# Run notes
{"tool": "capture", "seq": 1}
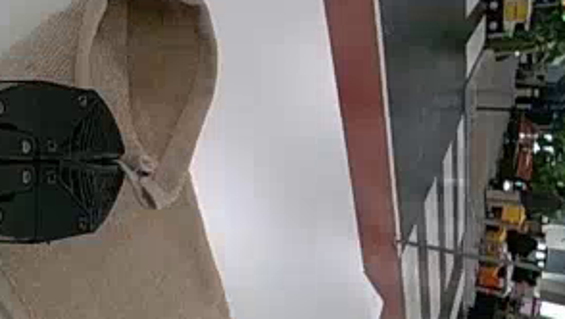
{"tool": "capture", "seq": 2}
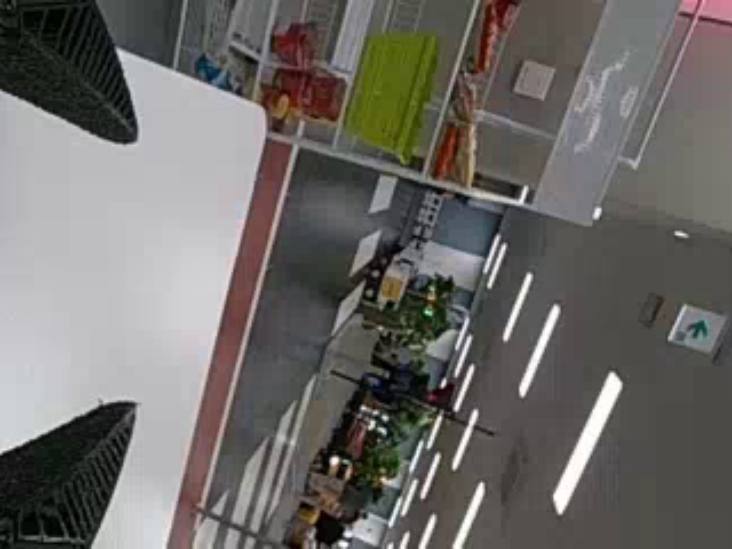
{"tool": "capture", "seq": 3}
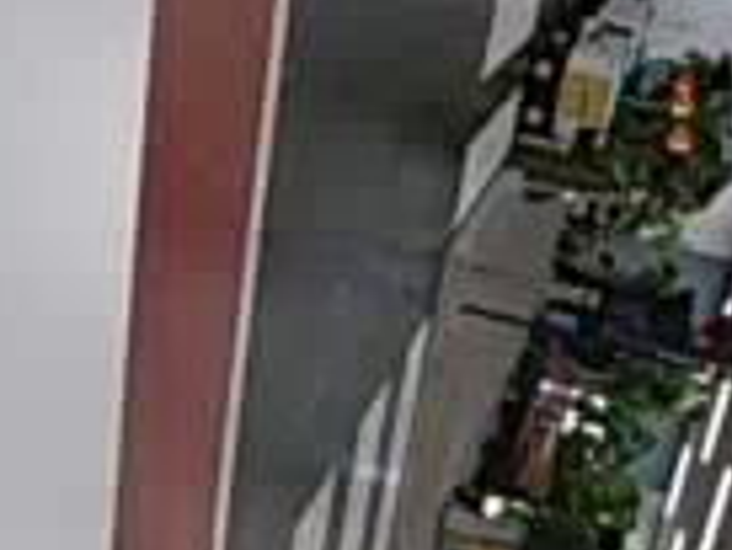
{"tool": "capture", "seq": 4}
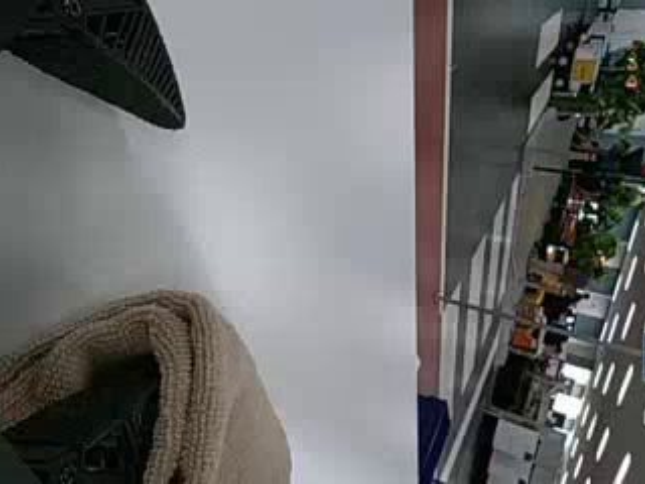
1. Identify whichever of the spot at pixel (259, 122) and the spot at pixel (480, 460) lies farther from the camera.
I think the spot at pixel (480, 460).
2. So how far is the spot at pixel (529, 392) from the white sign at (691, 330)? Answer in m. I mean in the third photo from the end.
I'd say 3.68 m.
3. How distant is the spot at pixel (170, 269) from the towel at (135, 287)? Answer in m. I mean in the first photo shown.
The distance is about 0.03 m.
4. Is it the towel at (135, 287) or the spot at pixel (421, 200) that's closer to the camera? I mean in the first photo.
Closer: the towel at (135, 287)
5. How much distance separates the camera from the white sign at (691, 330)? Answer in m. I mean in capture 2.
It's roughly 2.89 m from the lens.
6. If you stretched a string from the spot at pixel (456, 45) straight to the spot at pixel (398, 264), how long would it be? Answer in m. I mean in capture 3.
1.11 m
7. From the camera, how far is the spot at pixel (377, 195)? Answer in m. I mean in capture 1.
Approximately 3.36 m.
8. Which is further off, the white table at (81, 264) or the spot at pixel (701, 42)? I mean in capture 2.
The spot at pixel (701, 42) is deeper.
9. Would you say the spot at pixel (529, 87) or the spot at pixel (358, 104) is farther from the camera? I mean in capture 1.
The spot at pixel (529, 87) sits farther back.
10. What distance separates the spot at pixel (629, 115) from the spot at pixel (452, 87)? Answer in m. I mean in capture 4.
Somewhere around 6.69 m.
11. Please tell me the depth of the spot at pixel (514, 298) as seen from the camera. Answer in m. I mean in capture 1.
Looks like 8.16 m.
